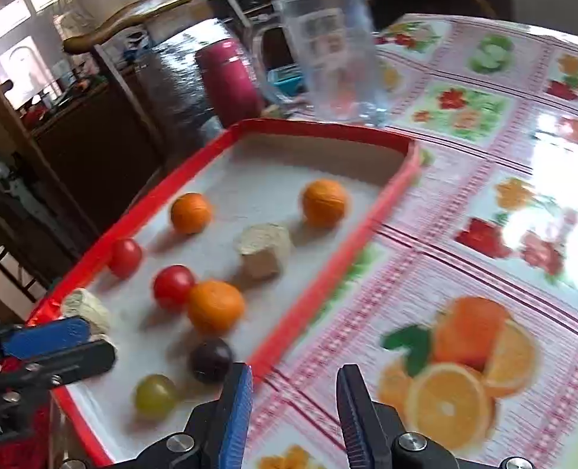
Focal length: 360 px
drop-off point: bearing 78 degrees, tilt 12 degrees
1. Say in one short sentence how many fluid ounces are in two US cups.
Two US cups hold 16 US fluid ounces.
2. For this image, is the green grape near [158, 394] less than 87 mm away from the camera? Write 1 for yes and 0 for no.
0
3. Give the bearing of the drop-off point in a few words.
78 degrees
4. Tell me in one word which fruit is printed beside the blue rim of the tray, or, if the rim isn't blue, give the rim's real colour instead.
Red
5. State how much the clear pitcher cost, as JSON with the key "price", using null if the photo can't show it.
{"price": null}
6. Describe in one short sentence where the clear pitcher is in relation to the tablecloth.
The clear pitcher is on the tablecloth.
